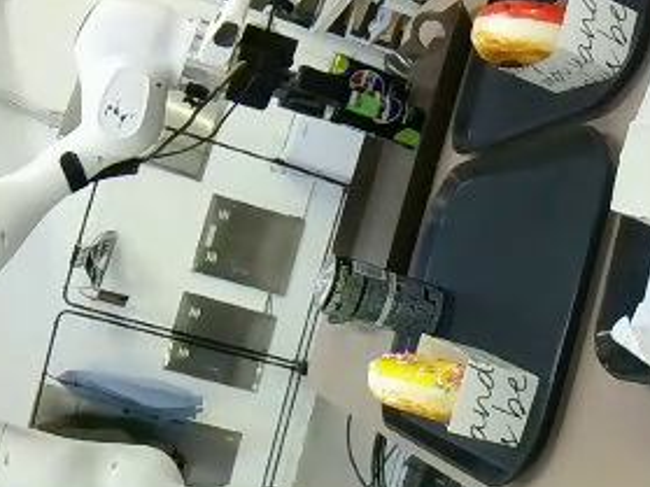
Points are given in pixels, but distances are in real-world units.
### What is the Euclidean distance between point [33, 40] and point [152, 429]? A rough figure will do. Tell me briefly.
Approximately 7 feet.

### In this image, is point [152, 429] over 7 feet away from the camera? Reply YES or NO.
YES

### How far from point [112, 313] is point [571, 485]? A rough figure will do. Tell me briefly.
About 12 feet.

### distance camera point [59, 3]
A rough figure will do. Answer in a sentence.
I'd estimate 13 feet.

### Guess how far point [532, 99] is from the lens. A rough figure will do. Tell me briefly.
2 feet from the camera.

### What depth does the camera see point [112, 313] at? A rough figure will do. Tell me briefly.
13 feet, roughly.

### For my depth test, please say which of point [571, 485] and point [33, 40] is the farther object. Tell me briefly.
Farther: point [33, 40]

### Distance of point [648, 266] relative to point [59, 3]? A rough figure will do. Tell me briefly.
Best guess: 13 feet.

